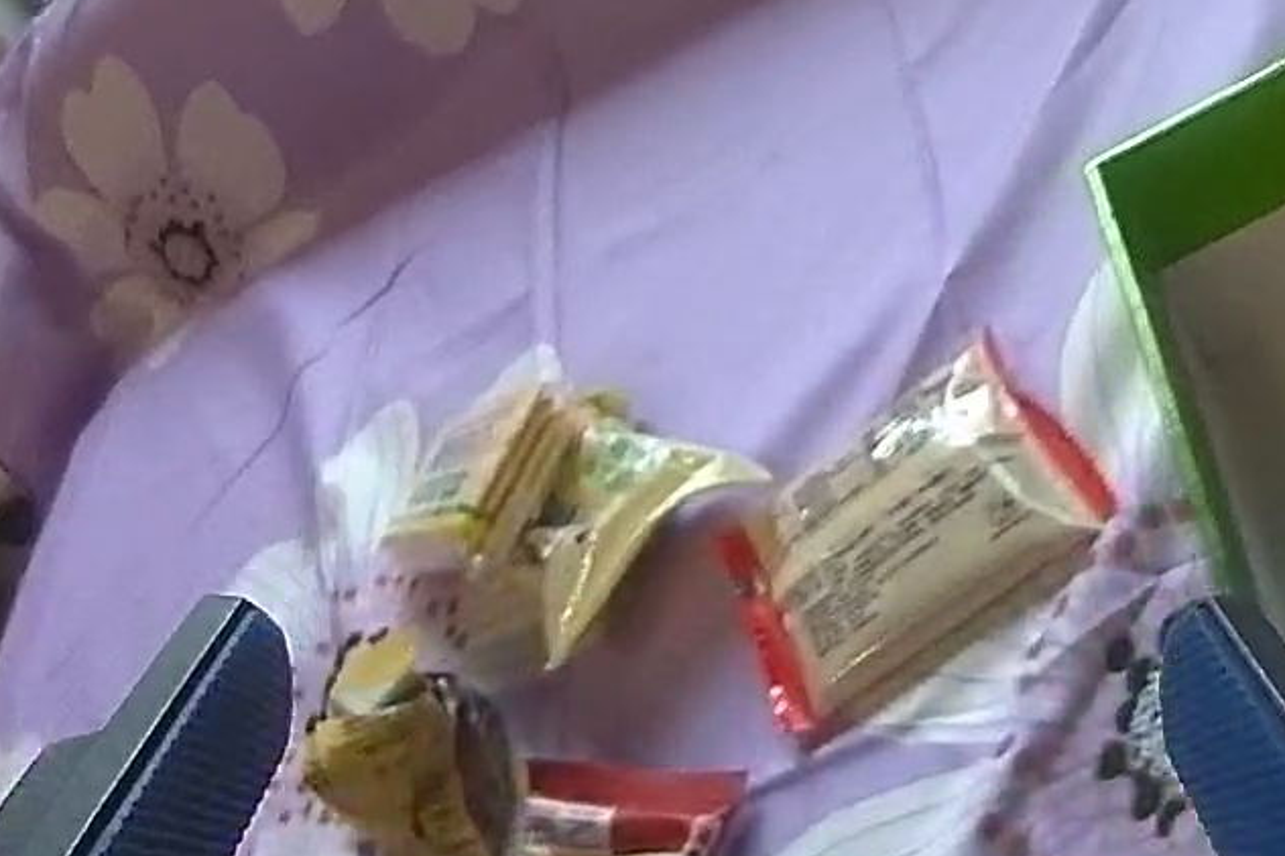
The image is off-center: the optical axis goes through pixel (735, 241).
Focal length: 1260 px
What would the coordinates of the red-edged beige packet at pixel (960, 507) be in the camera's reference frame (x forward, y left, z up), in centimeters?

(28.9, -5.4, -5.7)

